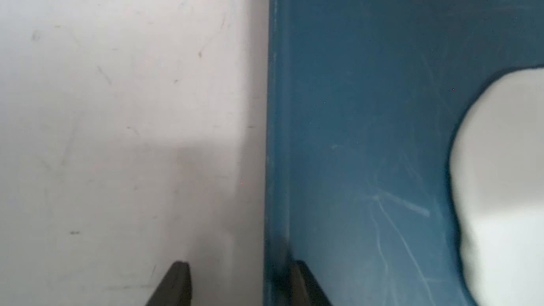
Does moving the dough near x=539, y=143 to the image centre require decreasing its x-coordinate?
Options: yes | no
yes
Within the frame, could more equal-width items be lined up side by side to the right of the dough near x=539, y=143 than to its left?
Options: no | yes
no
